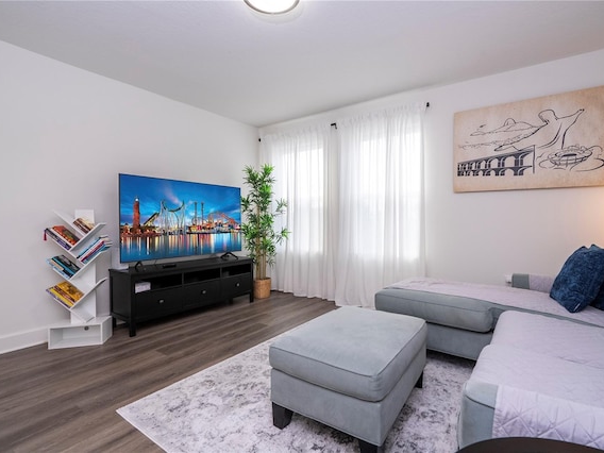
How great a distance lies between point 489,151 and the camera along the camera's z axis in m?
3.06

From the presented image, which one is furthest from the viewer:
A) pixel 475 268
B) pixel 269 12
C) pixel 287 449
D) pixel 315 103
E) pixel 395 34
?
pixel 315 103

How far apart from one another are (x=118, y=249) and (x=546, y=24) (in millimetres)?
4405

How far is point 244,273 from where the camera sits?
13.1 feet

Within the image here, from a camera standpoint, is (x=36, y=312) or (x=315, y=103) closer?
(x=36, y=312)

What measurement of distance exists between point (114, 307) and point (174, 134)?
7.04ft

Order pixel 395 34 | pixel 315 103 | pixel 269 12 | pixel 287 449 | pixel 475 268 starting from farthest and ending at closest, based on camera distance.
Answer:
1. pixel 315 103
2. pixel 475 268
3. pixel 395 34
4. pixel 269 12
5. pixel 287 449

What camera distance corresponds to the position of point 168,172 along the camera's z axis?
12.3 ft

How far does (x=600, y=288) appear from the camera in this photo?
188cm

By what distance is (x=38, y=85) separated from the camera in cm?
277

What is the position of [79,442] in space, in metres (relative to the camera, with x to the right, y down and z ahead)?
(-1.07, 1.04, 1.47)

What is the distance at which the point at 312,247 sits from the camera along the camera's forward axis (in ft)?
14.2

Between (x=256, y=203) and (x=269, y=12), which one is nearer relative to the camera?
(x=269, y=12)

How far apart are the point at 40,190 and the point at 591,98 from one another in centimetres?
503

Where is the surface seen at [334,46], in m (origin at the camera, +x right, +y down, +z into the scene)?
(0.28, -1.55, 2.56)

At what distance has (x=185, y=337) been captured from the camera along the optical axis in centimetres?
281

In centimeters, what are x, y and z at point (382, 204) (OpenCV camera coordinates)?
(101, -27, 371)

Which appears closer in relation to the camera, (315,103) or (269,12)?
(269,12)

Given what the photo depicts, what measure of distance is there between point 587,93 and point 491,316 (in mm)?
2283

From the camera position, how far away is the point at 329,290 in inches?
162

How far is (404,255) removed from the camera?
11.6ft

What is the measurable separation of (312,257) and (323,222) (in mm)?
541

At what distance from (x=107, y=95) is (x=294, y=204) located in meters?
2.54
